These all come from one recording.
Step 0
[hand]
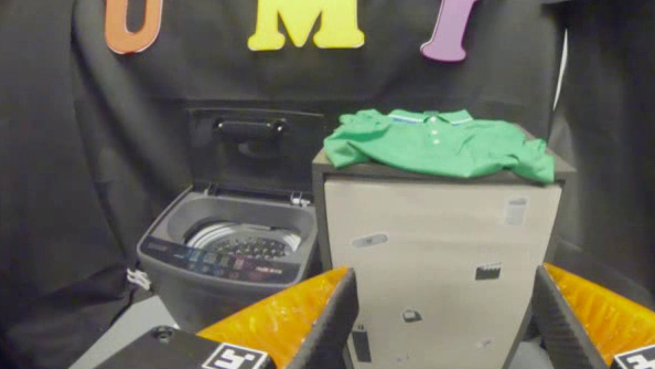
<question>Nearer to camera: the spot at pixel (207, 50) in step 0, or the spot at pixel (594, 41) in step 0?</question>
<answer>the spot at pixel (594, 41) in step 0</answer>
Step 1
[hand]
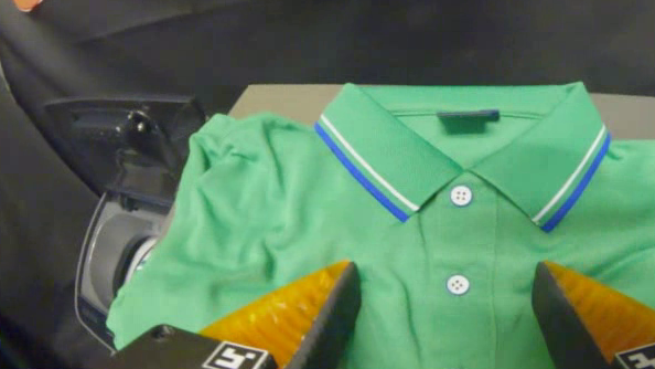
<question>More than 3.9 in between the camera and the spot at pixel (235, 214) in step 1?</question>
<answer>yes</answer>
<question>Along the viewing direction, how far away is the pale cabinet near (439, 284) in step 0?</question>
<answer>22.1 in</answer>
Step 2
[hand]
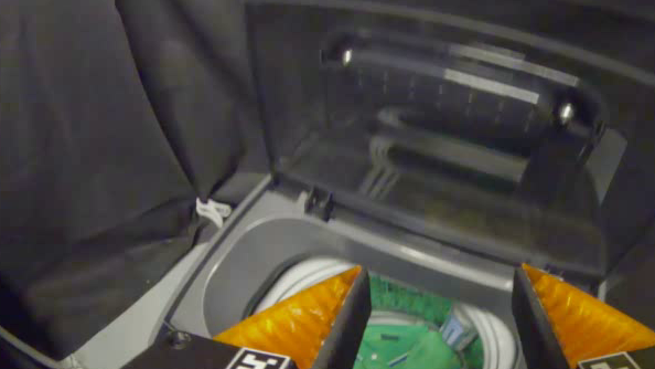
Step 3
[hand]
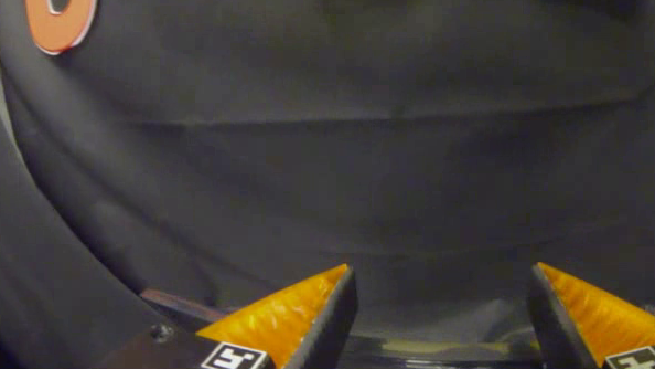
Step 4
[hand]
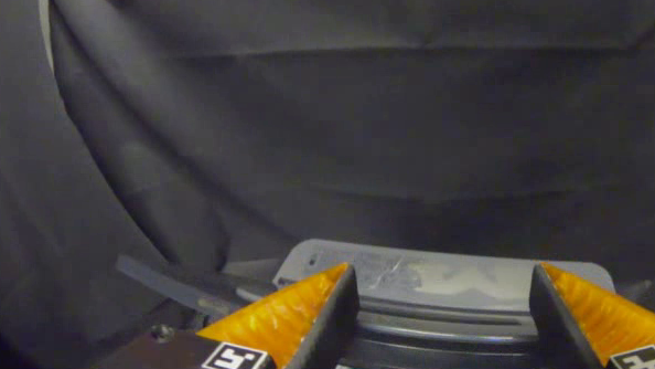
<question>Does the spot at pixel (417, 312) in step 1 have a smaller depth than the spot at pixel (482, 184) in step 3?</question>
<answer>yes</answer>
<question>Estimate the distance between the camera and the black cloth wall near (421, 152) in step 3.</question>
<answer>17.7 in</answer>
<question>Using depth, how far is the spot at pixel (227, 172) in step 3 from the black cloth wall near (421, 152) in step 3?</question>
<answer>12.1 in</answer>
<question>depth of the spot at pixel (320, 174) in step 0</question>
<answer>19.4 in</answer>
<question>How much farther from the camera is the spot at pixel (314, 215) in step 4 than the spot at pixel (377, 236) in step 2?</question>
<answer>17.9 in</answer>
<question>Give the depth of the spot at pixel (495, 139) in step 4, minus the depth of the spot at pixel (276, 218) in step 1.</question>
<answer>13.8 in</answer>
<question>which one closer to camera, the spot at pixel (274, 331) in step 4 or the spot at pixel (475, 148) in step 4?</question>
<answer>the spot at pixel (274, 331) in step 4</answer>
